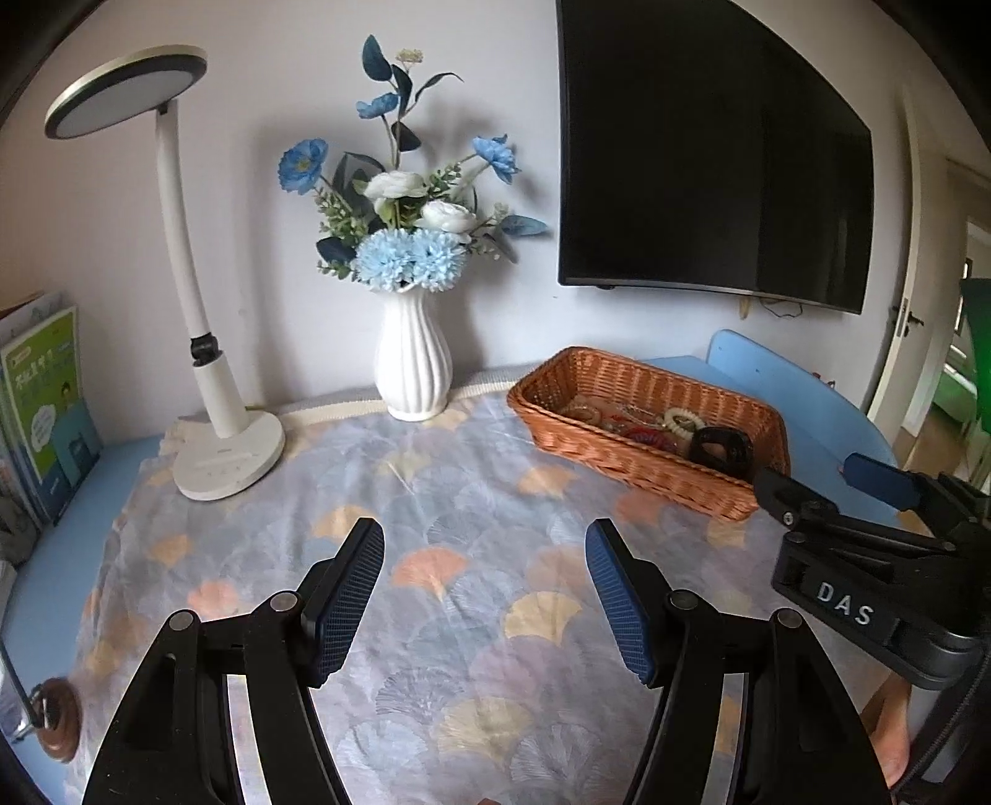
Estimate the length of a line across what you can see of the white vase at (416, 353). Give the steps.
True size ≈ 8.2 cm
Endpoints: (376, 353), (449, 353)
Size in pixels = 449 - 376 = 73 px
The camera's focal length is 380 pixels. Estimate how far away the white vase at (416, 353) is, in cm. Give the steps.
Distance from the camera = focal length · true size / size in pixels = 380 · 8.2 / 73 = 42.7 cm
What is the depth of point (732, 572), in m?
0.257
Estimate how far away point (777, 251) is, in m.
0.452
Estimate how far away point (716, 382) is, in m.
0.555
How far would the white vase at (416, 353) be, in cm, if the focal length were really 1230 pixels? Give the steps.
Distance from the camera = focal length · true size / size in pixels = 1230 · 8.2 / 73 = 138.2 cm
